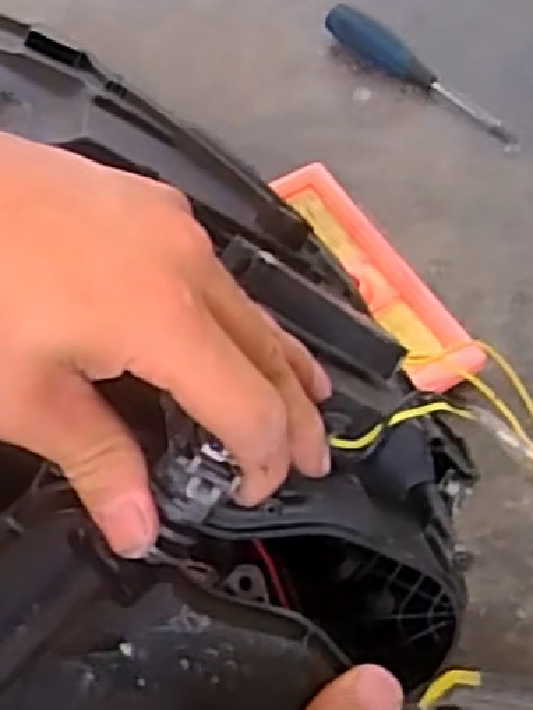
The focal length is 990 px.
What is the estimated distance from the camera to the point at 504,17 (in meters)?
0.783

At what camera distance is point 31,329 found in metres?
0.261

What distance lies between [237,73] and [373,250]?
225 millimetres

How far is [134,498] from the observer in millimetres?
293

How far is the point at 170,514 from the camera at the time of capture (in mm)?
298

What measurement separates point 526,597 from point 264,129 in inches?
15.20

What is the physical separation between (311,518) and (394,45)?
0.509 m

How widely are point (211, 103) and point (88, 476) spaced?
0.524 m

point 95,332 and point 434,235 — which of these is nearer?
point 95,332

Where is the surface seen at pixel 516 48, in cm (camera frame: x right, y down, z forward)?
(19.8, -24.4, 76.8)

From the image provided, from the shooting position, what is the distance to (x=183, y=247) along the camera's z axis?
0.277 meters

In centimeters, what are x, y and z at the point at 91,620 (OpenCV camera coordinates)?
(-5.2, 7.7, 30.1)

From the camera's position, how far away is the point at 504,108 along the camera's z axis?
2.413 feet

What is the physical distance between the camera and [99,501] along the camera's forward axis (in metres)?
0.294

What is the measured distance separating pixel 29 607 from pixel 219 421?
80 millimetres

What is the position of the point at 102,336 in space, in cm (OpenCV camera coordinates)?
(-4.4, -0.5, 26.6)

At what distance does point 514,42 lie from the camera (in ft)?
2.526

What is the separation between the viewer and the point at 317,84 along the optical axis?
76.4cm

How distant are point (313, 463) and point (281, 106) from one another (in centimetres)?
47.7
